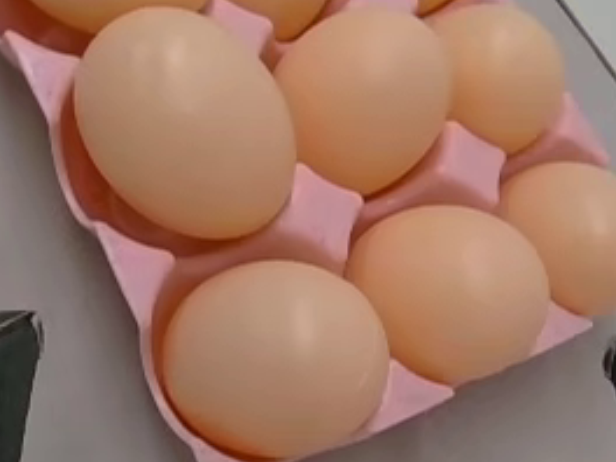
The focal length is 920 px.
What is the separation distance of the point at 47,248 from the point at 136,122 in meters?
0.047

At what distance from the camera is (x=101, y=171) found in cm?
18.2

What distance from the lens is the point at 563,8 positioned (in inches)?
12.88

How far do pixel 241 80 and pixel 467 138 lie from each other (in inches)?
2.50

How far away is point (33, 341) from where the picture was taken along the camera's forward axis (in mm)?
98

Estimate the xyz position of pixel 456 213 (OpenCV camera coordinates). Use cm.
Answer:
(3.2, -0.4, 20.1)

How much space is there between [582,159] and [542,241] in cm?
3.7

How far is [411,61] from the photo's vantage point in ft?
0.677

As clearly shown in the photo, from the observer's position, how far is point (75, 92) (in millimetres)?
181

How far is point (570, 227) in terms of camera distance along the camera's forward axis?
0.702ft

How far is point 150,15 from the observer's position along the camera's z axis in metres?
0.183

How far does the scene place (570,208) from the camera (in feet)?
0.710

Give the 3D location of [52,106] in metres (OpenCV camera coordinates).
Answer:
(-0.051, -0.025, 0.183)

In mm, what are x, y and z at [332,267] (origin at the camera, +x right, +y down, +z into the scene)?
(5, 8, 194)

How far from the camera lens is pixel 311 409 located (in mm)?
167

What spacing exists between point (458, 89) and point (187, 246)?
3.12 inches
